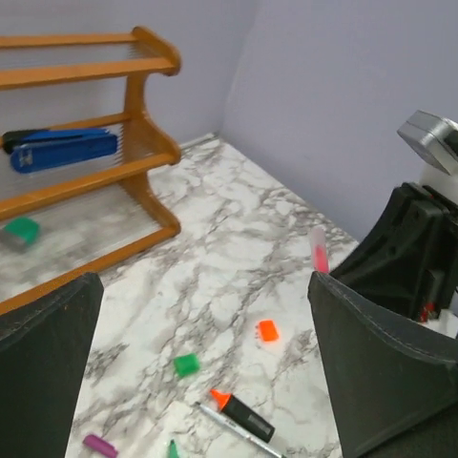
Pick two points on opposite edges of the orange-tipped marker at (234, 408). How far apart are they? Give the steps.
True size ≈ 9.9 cm
Edge pixels: (210, 391), (271, 435)
Size in pixels = √((271 − 210)² + (435 − 391)²) = 75 px
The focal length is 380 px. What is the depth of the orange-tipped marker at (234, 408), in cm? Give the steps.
Depth = focal length × true size ÷ size in pixels = 380 × 9.9 ÷ 75 = 50.2 cm
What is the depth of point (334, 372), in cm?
11.9
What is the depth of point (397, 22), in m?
0.679
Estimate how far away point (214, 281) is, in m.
0.656
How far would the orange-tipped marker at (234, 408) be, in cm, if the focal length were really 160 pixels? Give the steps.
Depth = focal length × true size ÷ size in pixels = 160 × 9.9 ÷ 75 = 21.1 cm
